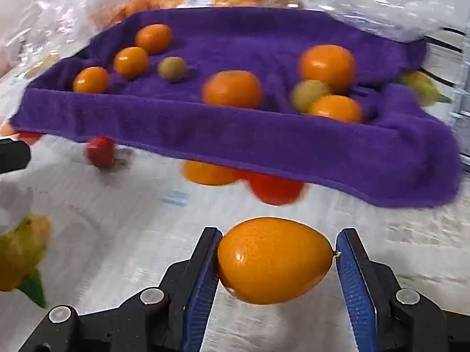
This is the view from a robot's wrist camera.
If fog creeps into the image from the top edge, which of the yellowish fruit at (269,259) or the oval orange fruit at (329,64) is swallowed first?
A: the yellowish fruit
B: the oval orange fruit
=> B
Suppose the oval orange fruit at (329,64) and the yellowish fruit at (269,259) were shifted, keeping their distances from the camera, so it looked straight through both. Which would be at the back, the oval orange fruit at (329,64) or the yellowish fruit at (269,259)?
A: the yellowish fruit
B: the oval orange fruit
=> B
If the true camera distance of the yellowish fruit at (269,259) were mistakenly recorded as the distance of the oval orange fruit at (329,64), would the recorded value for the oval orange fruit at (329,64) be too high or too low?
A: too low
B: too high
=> A
